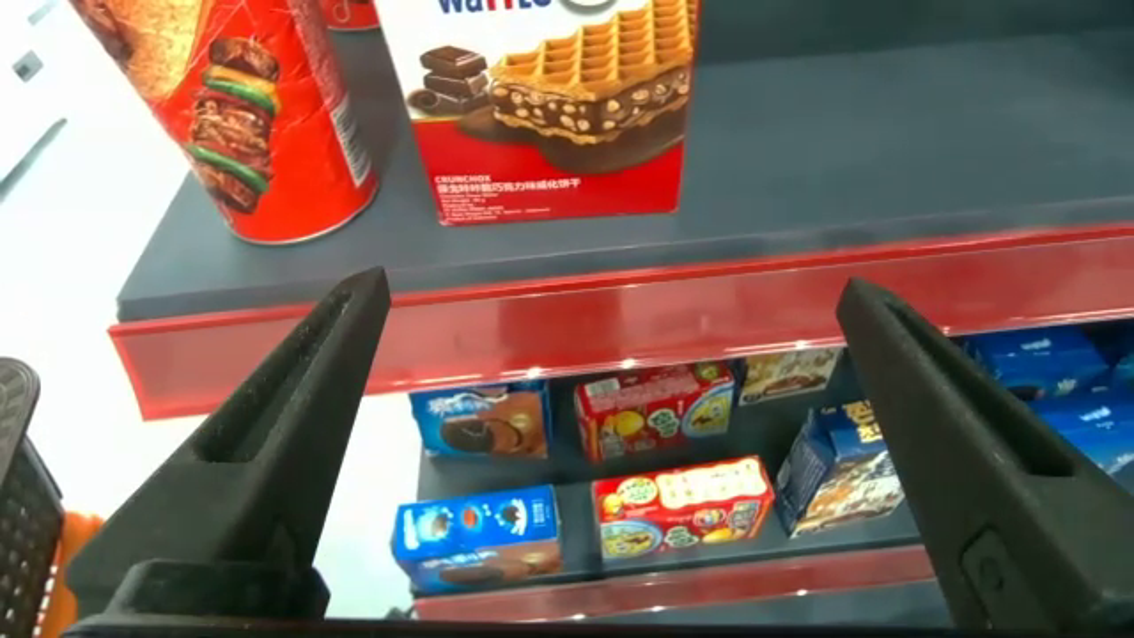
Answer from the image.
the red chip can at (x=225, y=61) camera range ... 0.177 m
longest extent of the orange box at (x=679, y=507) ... 0.142 m
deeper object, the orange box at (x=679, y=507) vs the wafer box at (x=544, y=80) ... The orange box
